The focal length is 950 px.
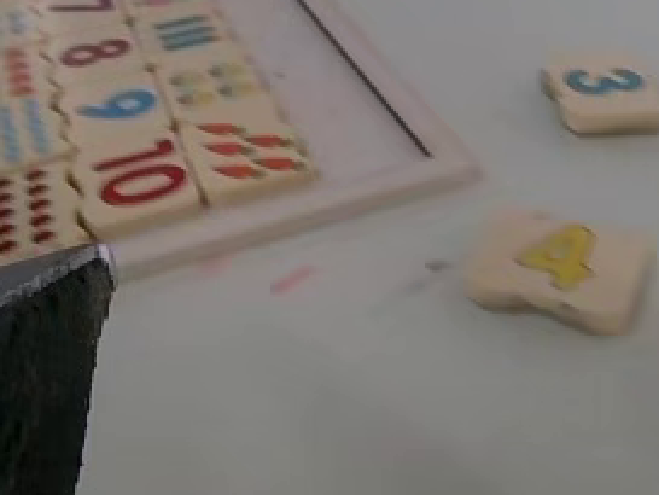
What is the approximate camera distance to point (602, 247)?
0.653ft

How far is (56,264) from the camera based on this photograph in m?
0.092

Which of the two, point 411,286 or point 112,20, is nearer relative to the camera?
point 411,286

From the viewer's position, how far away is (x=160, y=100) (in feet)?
0.863

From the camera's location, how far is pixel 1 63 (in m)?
0.288

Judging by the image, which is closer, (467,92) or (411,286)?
(411,286)

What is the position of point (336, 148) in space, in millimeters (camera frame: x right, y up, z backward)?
(2, 25, -244)

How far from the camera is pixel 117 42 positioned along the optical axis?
29.4 centimetres

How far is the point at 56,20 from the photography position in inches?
12.20

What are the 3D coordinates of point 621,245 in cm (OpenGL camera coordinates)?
(6.2, 0.1, -19.9)

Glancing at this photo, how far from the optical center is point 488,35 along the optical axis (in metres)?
0.285

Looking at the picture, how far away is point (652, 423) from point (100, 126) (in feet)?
0.528

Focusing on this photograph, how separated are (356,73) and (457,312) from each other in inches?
4.06

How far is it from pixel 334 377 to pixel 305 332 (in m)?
0.014

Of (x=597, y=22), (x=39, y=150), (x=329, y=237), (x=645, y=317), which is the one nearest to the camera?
(x=645, y=317)

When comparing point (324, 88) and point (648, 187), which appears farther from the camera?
point (324, 88)

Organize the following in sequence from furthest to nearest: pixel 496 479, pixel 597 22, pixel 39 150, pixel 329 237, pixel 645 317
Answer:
pixel 597 22
pixel 39 150
pixel 329 237
pixel 645 317
pixel 496 479

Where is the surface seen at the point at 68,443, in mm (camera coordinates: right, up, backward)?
(-25, -18, -91)

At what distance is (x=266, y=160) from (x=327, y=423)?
83 millimetres

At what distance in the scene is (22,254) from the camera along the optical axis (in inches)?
8.41

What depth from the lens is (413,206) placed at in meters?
0.224

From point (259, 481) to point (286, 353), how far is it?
3.1 centimetres
